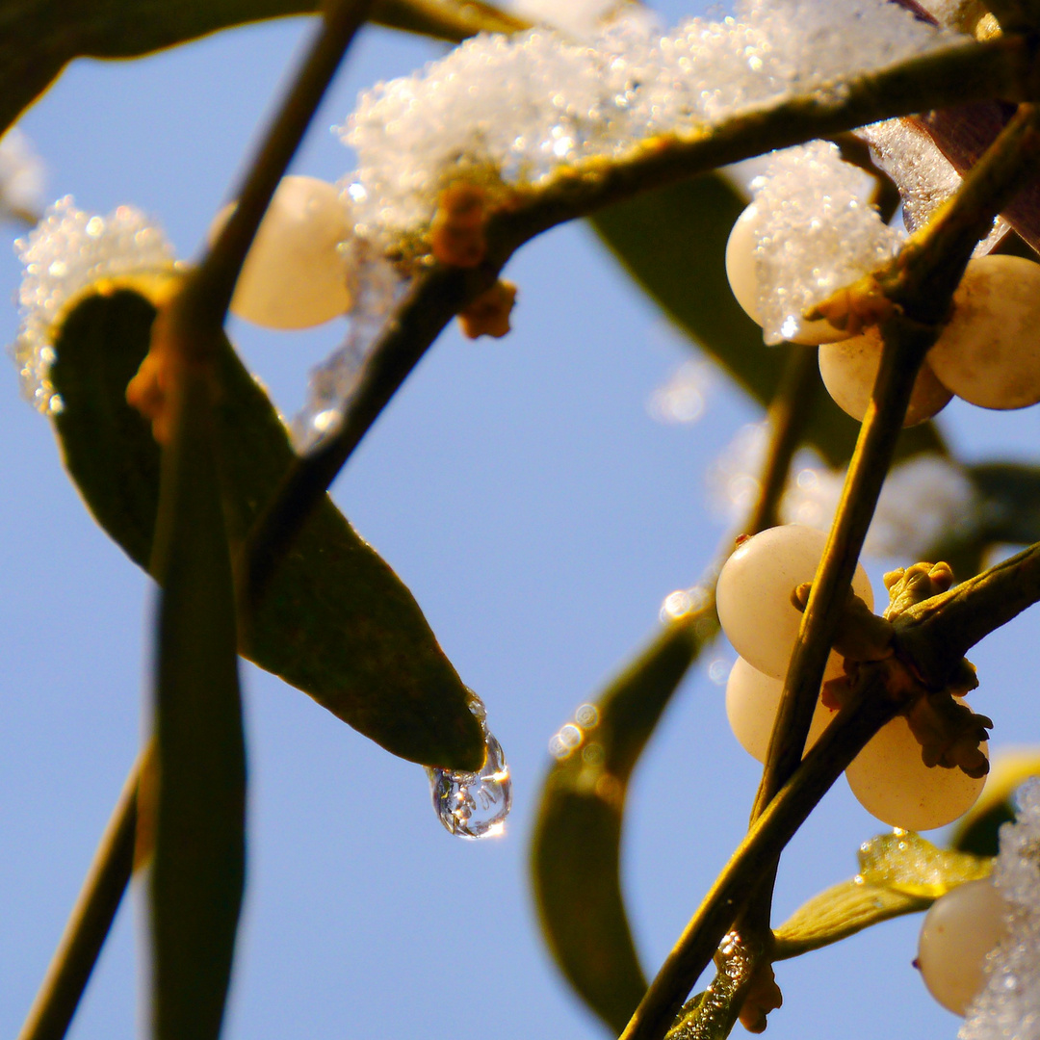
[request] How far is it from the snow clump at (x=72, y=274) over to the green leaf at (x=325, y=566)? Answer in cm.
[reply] 1.9 cm
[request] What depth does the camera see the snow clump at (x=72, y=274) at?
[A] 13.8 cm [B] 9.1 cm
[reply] B
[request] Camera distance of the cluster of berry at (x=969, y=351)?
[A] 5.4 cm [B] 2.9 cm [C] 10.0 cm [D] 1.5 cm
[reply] C
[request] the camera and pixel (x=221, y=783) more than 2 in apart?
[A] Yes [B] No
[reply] A
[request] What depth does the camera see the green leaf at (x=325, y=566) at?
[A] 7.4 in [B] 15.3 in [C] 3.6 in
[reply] C
